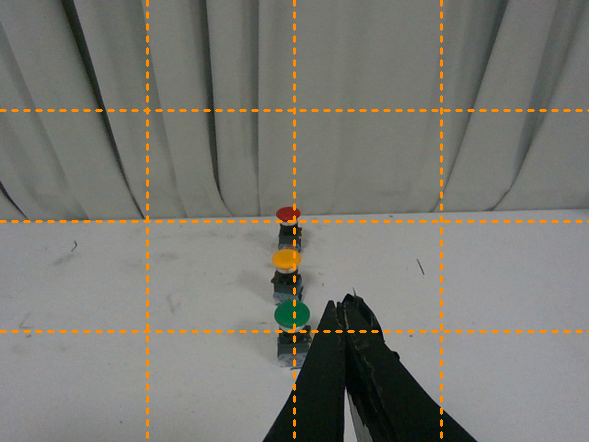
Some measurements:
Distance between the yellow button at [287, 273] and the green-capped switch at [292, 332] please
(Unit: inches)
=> 3.9
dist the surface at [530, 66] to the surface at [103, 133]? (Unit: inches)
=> 26.3
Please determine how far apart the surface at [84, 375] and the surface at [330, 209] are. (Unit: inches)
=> 18.4
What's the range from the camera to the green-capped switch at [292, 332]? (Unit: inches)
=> 15.4
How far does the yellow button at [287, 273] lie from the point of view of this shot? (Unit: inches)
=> 18.7
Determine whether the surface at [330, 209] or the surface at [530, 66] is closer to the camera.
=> surface at [530, 66]
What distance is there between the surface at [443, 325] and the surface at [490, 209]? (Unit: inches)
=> 13.2
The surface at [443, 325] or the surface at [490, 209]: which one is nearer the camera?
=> surface at [443, 325]
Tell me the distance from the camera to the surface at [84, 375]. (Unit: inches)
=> 16.8
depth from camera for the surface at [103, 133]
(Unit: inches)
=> 23.6
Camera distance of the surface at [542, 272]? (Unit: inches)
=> 21.9
